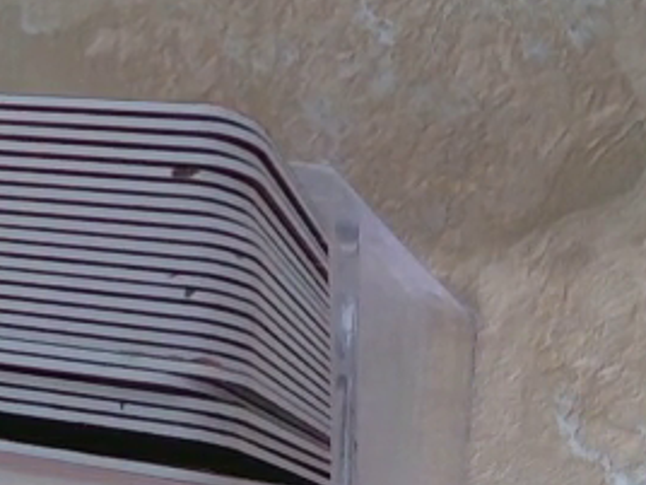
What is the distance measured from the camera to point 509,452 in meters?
0.136

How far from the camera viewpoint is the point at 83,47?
14.7cm

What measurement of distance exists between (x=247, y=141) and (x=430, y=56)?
66mm

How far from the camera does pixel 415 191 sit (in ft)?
0.443

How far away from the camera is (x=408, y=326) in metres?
0.132

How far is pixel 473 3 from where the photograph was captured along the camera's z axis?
130mm

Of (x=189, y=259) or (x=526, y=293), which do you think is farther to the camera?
(x=526, y=293)

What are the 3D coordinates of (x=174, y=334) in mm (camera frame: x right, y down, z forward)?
(-11, 7, 71)

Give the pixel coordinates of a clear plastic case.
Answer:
(398, 389)

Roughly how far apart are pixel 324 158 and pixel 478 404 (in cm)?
4.2

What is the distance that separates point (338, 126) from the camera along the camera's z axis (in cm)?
13.7

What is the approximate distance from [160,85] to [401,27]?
37 mm

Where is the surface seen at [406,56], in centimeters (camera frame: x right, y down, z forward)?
(1.2, -2.5, 13.3)

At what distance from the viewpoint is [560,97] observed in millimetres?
128

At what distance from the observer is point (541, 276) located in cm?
13.2
